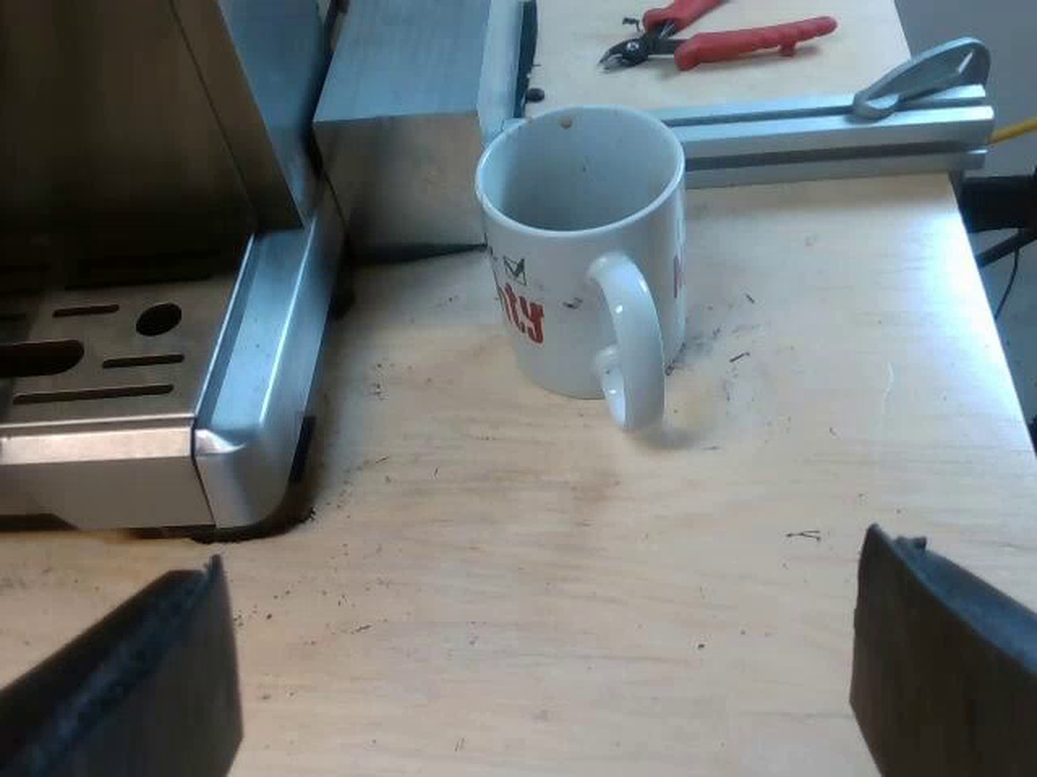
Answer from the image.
Measured along its longest side, the mug is about five inches.
The span of the mug from edge to edge is three inches.
The distance between the lens and the mug is sixteen inches.
